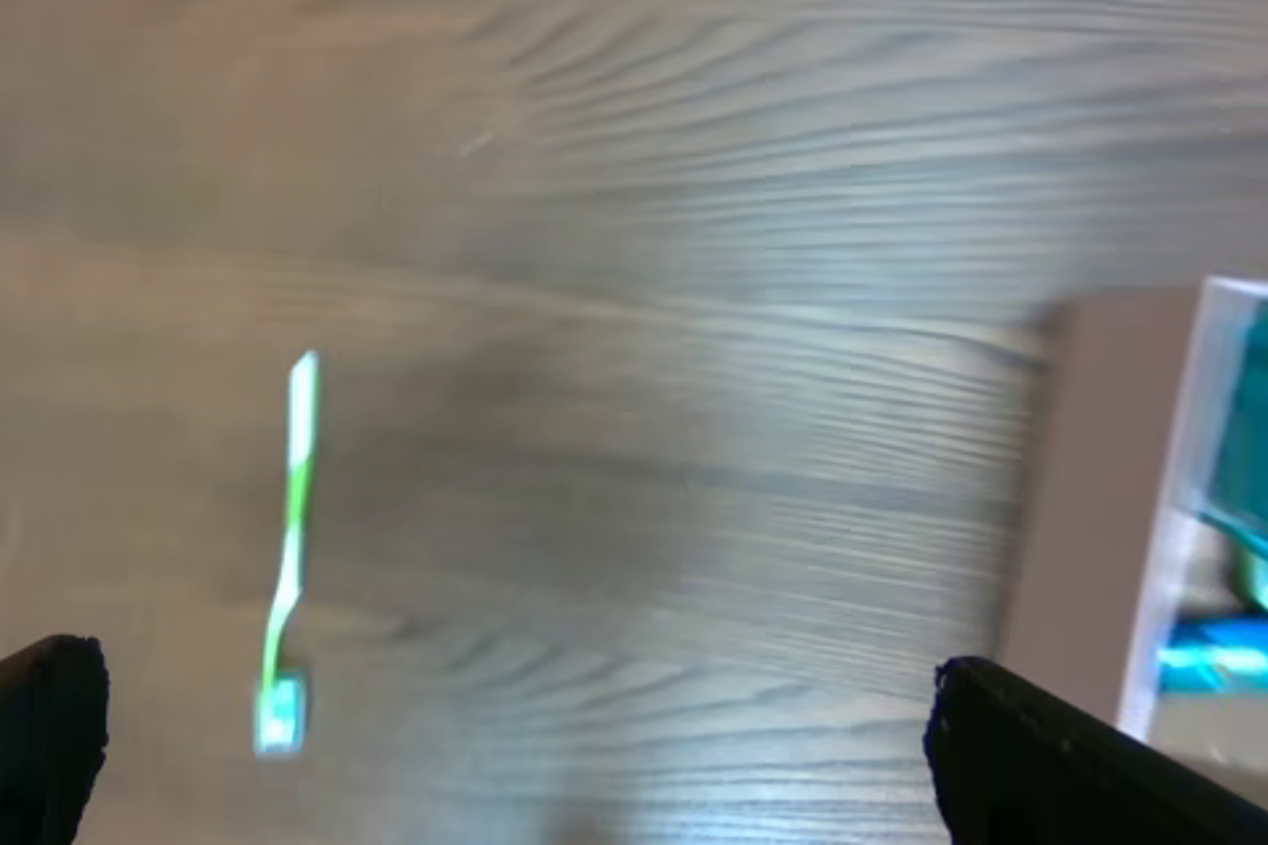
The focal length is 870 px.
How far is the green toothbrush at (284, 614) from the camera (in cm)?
42.9
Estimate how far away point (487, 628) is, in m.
0.401
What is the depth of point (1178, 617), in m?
0.351
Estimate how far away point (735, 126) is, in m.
0.369
